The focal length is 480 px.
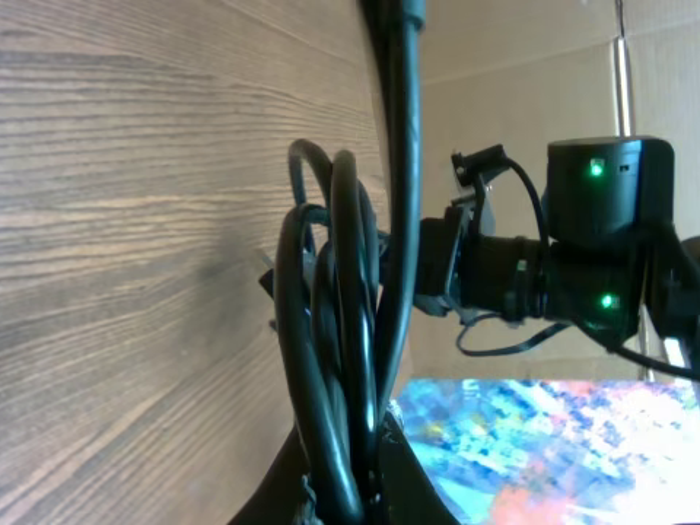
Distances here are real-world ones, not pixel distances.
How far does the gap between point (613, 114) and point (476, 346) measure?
499mm

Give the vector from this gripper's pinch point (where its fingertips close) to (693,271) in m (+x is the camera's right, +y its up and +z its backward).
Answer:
(0.200, 0.028, -0.176)

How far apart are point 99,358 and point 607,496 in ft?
3.304

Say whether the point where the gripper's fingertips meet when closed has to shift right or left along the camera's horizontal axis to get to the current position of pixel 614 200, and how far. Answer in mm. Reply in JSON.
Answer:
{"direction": "right", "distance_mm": 160}

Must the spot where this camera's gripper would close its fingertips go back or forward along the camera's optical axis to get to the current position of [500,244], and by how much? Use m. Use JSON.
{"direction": "forward", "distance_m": 0.241}

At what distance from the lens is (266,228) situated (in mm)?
567

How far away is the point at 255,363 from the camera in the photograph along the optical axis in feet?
1.725

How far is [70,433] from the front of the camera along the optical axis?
0.327 metres

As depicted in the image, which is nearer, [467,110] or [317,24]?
[317,24]

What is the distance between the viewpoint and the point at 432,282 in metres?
0.327

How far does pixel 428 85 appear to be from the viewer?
911mm

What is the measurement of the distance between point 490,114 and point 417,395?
618 millimetres

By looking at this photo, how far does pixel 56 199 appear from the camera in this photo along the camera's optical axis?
1.094 ft

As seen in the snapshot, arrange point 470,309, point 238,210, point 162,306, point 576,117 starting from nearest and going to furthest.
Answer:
point 470,309 → point 162,306 → point 238,210 → point 576,117

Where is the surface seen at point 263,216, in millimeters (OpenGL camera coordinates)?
(-102, 54, -563)

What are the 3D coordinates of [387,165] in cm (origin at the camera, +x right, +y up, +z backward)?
(7.8, 20.3, -99.1)

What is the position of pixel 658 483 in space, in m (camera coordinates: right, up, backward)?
(0.599, -0.429, -0.901)

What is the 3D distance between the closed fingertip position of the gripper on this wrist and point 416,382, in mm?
1008

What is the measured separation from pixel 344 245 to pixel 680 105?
0.902 meters

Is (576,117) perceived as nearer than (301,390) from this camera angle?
No

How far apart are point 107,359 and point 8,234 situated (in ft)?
0.370

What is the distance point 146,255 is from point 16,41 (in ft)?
0.569

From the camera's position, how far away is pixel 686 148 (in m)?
0.768

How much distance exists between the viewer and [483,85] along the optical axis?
2.858 ft

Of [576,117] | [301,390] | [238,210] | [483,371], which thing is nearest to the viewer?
[301,390]

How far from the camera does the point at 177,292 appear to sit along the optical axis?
16.90 inches

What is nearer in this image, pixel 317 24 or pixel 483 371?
pixel 317 24
